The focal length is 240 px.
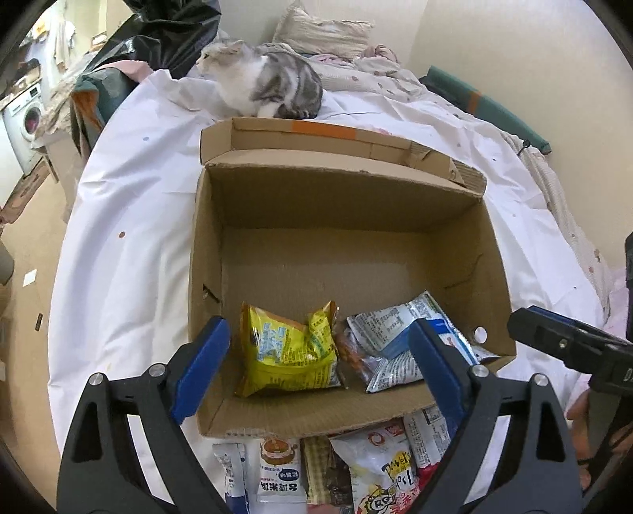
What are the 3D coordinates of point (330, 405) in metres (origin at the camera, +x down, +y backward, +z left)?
(0.117, -0.162, -0.009)

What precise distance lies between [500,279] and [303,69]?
56.6cm

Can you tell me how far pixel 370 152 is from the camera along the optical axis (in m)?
0.351

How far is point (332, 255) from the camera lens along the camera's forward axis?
26.5cm

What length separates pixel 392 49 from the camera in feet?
3.845

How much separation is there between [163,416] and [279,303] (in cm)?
18.7

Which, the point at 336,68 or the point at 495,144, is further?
the point at 336,68

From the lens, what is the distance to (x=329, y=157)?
232 millimetres

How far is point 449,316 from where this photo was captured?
271 mm

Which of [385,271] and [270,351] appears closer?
[270,351]

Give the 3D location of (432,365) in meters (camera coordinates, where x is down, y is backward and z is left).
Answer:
(0.044, -0.081, -0.045)

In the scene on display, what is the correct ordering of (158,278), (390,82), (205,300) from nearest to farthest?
(205,300), (158,278), (390,82)

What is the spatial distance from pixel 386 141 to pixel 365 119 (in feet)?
1.024

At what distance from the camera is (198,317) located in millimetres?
134

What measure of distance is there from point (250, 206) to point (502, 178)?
0.705 metres

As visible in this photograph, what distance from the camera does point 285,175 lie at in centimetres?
17.8

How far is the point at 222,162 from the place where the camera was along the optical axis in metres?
0.159

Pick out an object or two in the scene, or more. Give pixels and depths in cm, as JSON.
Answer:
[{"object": "white-and-blue packet", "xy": [396, 331], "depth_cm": 20.4}, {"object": "open cardboard box", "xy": [205, 257], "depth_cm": 16.3}, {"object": "yellow snack packet", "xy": [288, 348], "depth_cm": 17.9}, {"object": "grey-and-white cat", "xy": [265, 86], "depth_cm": 39.6}]
